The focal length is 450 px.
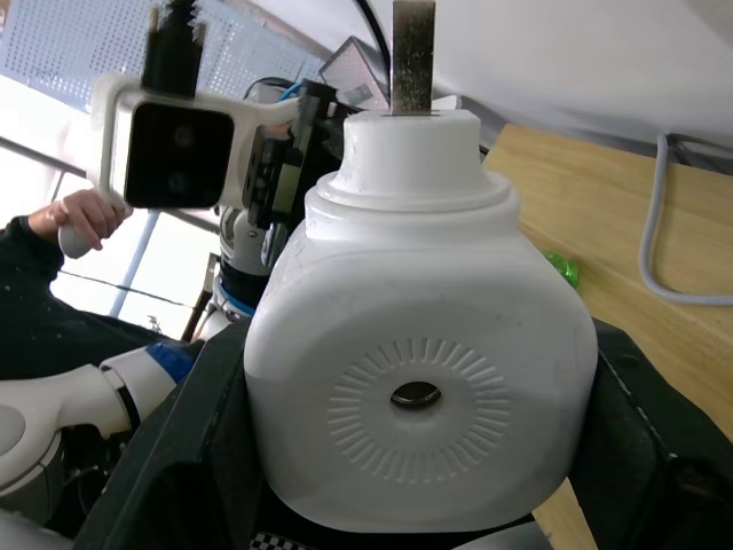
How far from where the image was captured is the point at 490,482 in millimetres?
79

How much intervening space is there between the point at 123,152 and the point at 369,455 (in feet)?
0.46

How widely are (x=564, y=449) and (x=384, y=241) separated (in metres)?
0.05

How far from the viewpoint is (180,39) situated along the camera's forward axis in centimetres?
15.6

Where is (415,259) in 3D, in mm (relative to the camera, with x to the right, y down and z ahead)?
(7, -2, 66)

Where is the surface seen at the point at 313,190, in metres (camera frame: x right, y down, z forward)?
(-0.010, -0.015, 0.080)

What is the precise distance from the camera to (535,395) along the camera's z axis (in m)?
0.07

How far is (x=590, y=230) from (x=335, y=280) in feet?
1.31

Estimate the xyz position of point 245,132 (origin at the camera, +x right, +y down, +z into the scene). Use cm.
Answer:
(-4.9, -5.8, 18.0)

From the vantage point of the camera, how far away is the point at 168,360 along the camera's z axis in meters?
0.33

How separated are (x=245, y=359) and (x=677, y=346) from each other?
0.32 meters

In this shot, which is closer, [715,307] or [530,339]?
[530,339]

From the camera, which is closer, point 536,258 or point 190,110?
point 536,258

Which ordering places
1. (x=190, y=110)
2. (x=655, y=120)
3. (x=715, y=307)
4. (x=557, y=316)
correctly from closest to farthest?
(x=557, y=316), (x=190, y=110), (x=715, y=307), (x=655, y=120)

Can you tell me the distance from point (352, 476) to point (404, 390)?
0.02 meters

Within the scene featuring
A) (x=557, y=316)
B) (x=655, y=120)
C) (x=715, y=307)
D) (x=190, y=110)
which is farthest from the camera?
(x=655, y=120)

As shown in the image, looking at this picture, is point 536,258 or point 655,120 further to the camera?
point 655,120

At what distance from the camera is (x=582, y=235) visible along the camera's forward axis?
0.41 m

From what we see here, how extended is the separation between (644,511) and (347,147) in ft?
0.22

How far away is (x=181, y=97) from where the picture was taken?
0.538ft

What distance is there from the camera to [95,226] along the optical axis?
70.3 centimetres

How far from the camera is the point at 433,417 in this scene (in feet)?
0.25

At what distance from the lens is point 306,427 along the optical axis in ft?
0.24
